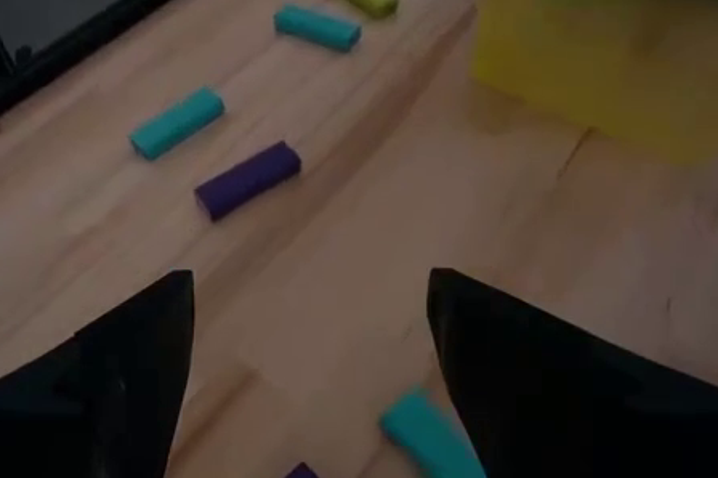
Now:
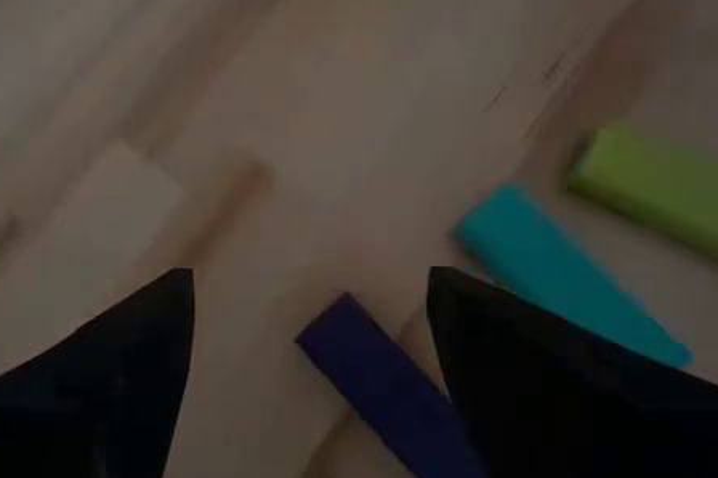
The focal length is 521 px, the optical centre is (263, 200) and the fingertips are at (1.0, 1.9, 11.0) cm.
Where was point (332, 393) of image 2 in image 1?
out of view
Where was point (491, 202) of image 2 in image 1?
[402, 403]
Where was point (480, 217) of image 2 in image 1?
[394, 412]
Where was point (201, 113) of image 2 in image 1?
[215, 332]
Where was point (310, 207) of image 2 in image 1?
[282, 401]
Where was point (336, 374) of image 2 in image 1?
out of view
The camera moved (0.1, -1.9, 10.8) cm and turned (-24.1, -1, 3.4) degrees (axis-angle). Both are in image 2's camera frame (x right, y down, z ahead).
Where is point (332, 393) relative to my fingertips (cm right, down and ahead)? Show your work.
Match in image 1: out of view, so can't triangulate
Depth by eye ≈ 17.8 cm
Right of the camera = (x - centre x) * depth / focal length = (332 - 263) * 17.8 / 521 = 2.4 cm
Down from the camera = (y - centre y) * depth / focal length = (393 - 200) * 17.8 / 521 = 6.6 cm
From the fingertips = (right, down, depth) - fingertips = (2.4, 6.6, 17.8) - (1.0, 1.9, 11.0) = (1.4, 4.7, 6.8) cm
Between the fingers? no
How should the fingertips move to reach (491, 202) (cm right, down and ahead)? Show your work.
Match in image 1: (402, 403)
Lens distortion: small
With the camera's turn undone = (402, 403) rotated by (24.1, 1, -3.4) degrees = (407, 167)
Parallax in x = 407 - 491 = -84 px
Pixels from centre = 407 - 263 = 144 px
Depth = (focal length * move right - pixels from centre * move ahead) / parallax = (521 * 0.1 - 144 * 10.8) / (-84) = (52.1 - 1555.2) / (-84) = -1503.1 / (-84) = 17.9 cm
Right of the camera = (x - centre x) * depth / focal length = (491 - 263) * 17.9 / 521 = 7.8 cm
Down from the camera = (y - centre y) * depth / focal length = (202 - 200) * 17.9 / 521 = 0.1 cm
From the fingertips = (right, down, depth) - fingertips = (7.8, 0.1, 17.9) - (1.0, 1.9, 11.0) = (6.8, -1.8, 6.9) cm
Between the fingers? no
